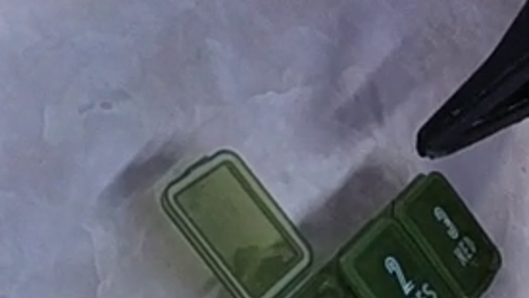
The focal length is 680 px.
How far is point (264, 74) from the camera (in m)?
0.23
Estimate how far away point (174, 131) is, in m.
0.21
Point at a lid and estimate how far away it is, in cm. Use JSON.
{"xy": [258, 254], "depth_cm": 18.0}
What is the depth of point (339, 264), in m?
0.18
